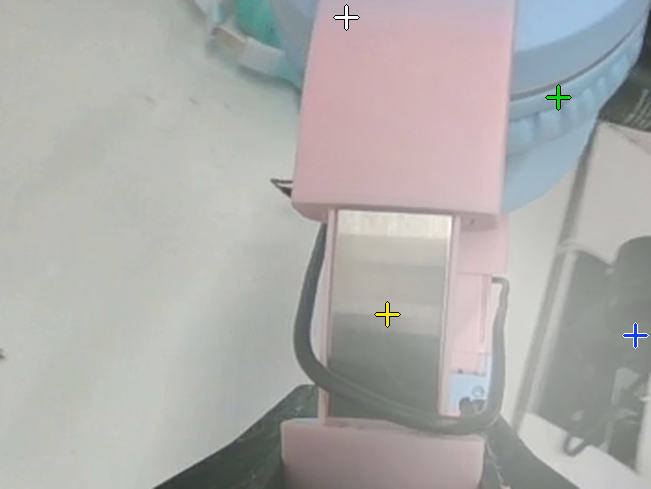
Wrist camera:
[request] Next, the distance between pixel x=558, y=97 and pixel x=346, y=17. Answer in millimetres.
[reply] 47 mm
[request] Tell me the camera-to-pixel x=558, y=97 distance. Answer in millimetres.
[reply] 132 mm
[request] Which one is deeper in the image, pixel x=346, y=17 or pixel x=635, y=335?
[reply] Pixel x=635, y=335
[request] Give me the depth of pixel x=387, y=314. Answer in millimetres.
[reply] 99 mm
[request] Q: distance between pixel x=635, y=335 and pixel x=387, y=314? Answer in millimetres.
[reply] 544 mm
